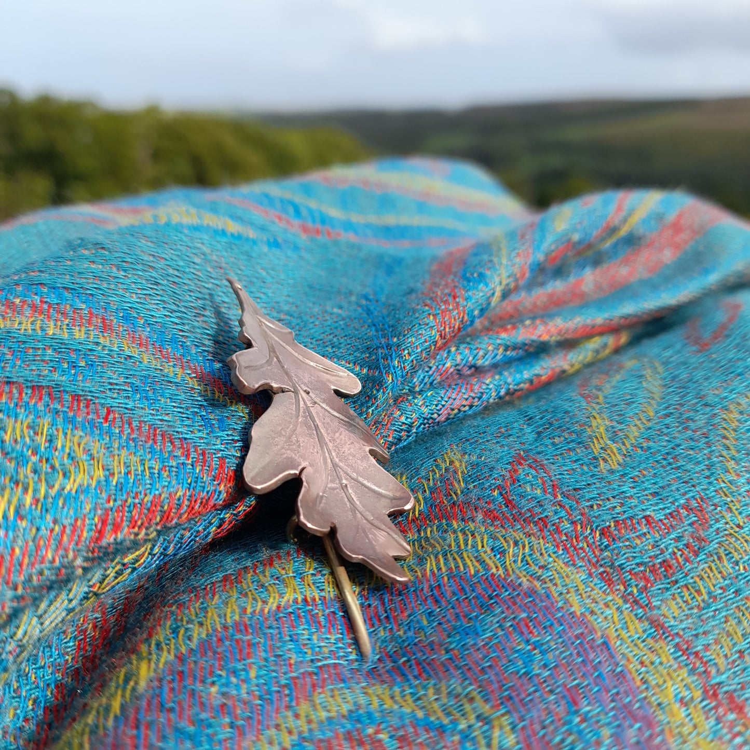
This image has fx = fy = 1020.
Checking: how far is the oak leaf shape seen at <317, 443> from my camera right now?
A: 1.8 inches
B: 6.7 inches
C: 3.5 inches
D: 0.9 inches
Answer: B
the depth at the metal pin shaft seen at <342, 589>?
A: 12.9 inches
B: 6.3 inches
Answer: B
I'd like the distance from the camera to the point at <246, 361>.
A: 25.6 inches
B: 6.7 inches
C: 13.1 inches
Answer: B
